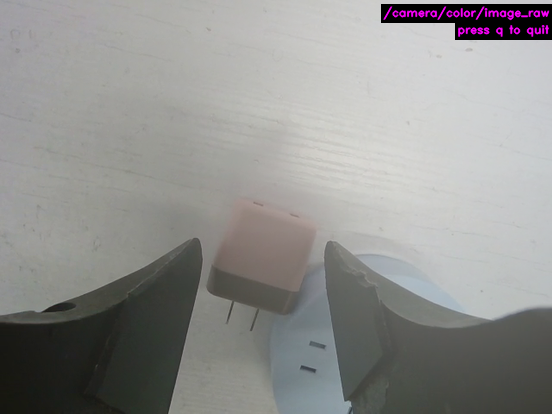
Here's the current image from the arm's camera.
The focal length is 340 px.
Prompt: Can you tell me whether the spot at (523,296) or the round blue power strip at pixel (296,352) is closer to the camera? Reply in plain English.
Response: The round blue power strip at pixel (296,352) is nearer the lens.

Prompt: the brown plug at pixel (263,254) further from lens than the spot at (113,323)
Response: Yes

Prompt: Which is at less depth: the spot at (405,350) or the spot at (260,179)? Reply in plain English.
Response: That would be the spot at (405,350).

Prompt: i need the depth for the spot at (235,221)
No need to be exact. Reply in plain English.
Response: Its depth is about 147 mm.

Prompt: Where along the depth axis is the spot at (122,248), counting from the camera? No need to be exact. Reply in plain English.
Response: Roughly 172 mm from the viewpoint.

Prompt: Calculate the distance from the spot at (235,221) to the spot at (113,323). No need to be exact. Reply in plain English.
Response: About 80 mm.

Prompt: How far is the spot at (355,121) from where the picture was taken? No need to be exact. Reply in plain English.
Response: Maybe 166 mm.

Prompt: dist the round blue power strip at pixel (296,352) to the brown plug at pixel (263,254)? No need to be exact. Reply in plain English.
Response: Straight line: 48 mm.

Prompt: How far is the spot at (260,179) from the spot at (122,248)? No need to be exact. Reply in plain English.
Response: roughly 79 mm

